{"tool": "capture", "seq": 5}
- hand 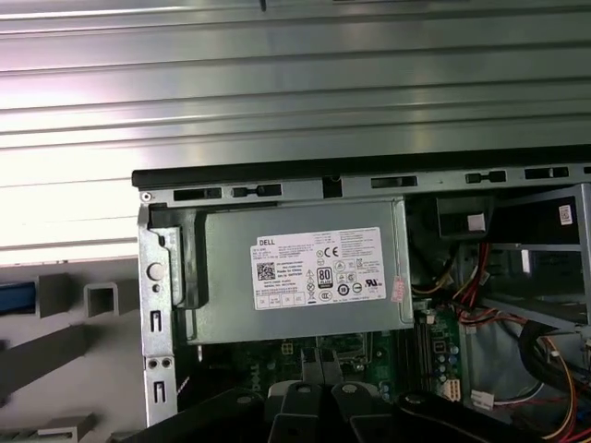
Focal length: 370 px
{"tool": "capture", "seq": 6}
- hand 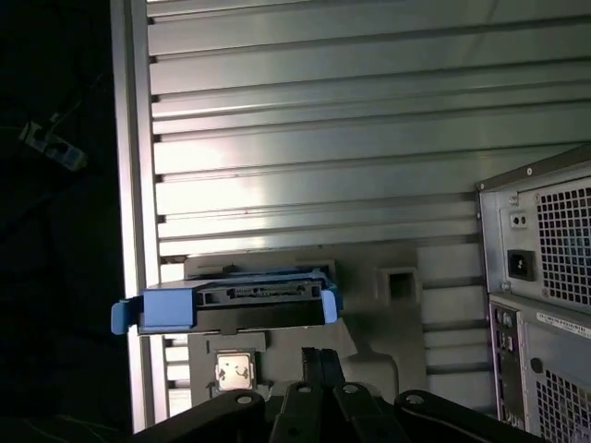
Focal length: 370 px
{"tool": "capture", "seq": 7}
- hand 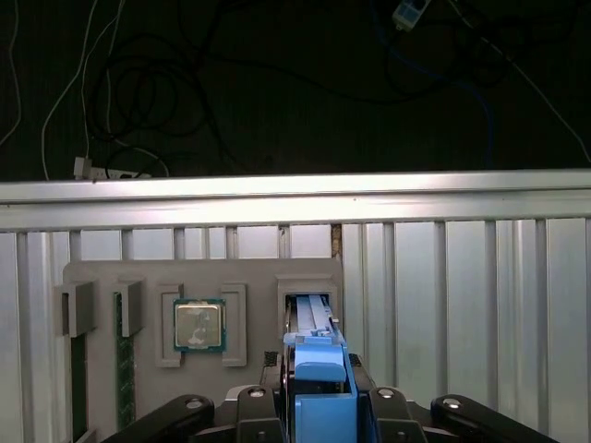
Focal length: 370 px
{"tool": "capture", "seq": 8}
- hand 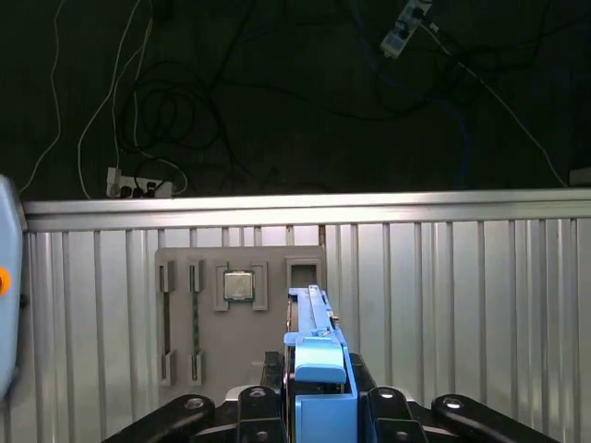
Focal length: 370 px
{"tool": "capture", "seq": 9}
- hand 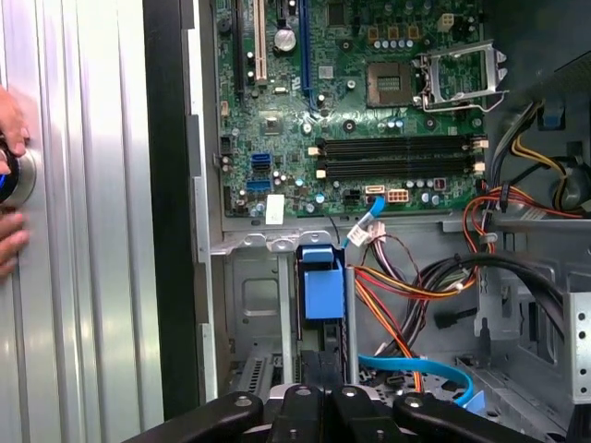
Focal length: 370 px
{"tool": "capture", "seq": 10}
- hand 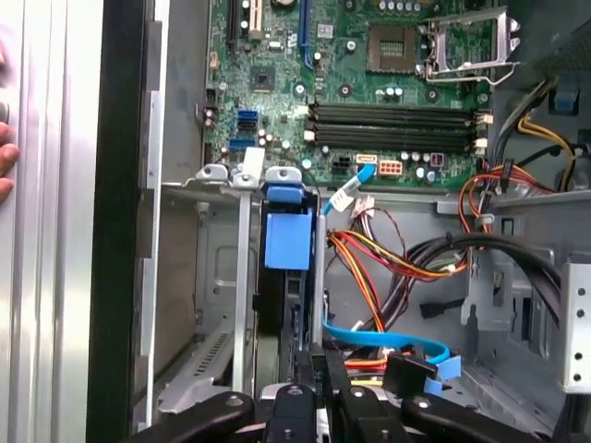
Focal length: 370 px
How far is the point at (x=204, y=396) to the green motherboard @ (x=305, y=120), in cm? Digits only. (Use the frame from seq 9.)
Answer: 24.5
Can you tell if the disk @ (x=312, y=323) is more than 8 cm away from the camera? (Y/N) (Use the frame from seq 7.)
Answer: Y
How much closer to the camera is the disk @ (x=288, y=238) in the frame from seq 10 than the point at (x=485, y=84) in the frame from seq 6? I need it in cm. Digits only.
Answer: 17.0
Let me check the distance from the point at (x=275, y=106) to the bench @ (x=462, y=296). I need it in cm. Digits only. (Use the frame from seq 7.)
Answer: 93.6
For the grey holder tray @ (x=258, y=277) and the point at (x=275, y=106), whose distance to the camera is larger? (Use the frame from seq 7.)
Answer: point at (x=275, y=106)
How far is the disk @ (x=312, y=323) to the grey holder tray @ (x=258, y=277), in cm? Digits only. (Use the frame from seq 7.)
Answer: 9.7
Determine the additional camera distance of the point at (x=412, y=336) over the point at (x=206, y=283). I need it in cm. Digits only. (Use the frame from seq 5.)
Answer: 13.8
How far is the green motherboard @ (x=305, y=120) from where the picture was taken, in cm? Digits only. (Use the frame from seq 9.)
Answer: 33.7
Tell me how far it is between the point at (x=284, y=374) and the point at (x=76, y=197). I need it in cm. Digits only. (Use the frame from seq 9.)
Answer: 28.4
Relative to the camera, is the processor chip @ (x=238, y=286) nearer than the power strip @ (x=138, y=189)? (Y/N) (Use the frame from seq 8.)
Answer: Y
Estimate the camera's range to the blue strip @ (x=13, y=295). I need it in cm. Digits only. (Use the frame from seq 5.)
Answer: 30.0
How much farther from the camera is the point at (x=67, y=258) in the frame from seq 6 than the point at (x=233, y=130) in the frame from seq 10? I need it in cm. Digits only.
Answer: 87.8
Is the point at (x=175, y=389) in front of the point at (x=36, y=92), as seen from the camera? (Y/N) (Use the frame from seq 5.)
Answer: Y
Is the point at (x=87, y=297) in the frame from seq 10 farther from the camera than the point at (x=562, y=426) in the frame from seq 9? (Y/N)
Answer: Y
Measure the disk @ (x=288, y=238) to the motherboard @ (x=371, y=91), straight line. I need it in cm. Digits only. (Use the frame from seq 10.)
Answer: 19.7
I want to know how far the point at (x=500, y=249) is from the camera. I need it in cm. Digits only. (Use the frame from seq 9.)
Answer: 31.8
